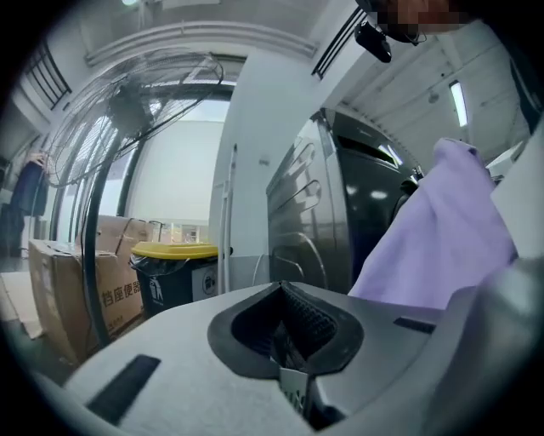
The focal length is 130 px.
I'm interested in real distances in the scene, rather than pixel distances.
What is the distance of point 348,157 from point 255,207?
753mm

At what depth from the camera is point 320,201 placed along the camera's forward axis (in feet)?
0.758

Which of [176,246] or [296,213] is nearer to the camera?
[296,213]

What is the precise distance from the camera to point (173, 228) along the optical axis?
940 millimetres

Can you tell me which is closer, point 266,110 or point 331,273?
point 331,273

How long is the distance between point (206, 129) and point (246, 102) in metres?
0.557

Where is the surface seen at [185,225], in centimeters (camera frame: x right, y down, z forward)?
(-75.8, 5.4, 98.0)

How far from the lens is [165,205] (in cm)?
97.9

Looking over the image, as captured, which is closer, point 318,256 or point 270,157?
point 318,256

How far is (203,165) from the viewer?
1.146 m

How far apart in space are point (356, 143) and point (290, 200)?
222mm

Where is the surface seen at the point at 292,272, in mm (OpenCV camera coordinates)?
(54, 149, 343)

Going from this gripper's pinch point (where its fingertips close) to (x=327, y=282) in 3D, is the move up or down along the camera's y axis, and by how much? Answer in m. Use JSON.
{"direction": "down", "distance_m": 0.057}

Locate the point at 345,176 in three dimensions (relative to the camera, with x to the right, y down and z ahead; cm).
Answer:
(11.2, -6.6, 18.0)

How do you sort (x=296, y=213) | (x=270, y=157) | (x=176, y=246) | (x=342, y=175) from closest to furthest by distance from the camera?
(x=342, y=175) → (x=296, y=213) → (x=176, y=246) → (x=270, y=157)

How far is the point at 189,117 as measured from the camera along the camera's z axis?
1.189 metres

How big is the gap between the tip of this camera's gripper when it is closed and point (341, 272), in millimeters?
118

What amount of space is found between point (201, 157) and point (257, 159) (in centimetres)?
65.4

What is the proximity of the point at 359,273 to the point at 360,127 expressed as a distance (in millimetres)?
309

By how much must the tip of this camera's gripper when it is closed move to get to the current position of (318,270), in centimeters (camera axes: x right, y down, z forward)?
(7.8, 4.6, 12.0)

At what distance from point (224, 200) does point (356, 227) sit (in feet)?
1.452

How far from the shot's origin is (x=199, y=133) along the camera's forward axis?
46.94 inches

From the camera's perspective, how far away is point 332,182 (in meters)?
0.197

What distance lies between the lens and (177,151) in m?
1.091

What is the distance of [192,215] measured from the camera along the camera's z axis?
3.407ft

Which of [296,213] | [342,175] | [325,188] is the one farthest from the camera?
[296,213]

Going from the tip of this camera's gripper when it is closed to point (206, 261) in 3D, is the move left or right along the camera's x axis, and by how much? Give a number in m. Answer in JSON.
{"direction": "left", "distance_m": 0.294}
